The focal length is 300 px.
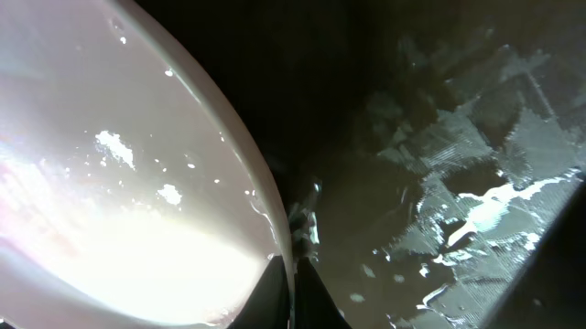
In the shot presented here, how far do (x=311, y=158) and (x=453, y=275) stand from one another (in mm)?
57

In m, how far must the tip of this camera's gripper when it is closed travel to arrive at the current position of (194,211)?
0.043

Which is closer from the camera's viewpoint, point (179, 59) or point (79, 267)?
point (179, 59)

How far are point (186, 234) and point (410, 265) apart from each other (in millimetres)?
84

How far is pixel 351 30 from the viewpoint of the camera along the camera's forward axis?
2.49 inches

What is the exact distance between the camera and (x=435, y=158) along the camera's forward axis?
73 millimetres

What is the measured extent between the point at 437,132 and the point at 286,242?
0.186ft

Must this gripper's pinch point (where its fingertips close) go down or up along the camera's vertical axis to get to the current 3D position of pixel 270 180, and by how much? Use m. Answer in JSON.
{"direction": "up", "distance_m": 0.030}

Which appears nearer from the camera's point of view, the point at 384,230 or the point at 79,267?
the point at 384,230

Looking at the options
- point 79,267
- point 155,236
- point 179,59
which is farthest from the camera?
point 79,267

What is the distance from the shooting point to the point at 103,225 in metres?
0.132

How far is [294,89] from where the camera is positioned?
0.073 metres

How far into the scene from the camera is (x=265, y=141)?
0.274ft

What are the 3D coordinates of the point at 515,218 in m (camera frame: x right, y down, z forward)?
(0.057, 0.014, 0.075)

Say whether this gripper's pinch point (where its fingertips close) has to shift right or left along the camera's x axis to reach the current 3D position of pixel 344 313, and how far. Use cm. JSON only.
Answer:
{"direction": "right", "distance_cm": 2.1}

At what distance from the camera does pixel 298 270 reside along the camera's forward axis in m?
0.081

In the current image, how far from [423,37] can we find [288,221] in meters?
0.064

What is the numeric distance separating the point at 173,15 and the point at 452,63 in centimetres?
6.5

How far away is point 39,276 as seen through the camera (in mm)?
161

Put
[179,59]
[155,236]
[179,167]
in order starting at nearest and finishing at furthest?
1. [179,59]
2. [179,167]
3. [155,236]

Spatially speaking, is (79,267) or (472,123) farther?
(79,267)

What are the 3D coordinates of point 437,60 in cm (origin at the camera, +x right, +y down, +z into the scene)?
(3.1, -2.2, 6.2)

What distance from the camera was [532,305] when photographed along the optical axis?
8.5 cm

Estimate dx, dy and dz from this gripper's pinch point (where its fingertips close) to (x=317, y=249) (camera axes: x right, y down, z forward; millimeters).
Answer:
(9, -6, 4)

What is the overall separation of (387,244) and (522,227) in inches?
1.35

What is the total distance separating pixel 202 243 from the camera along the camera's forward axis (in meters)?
0.119

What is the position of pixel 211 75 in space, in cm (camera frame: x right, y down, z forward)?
(-2.1, -2.3, 7.9)
